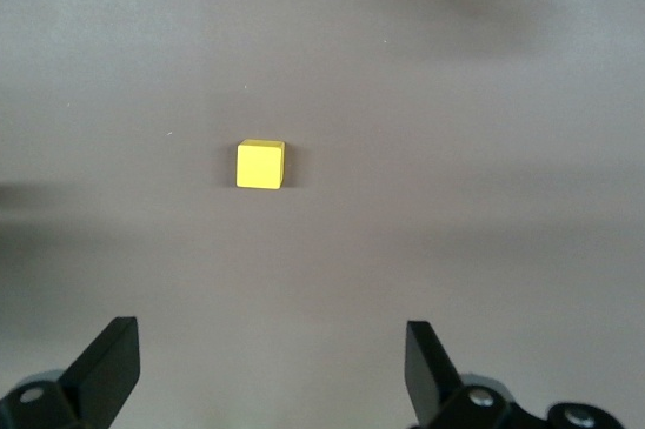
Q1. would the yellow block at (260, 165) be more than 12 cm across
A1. no

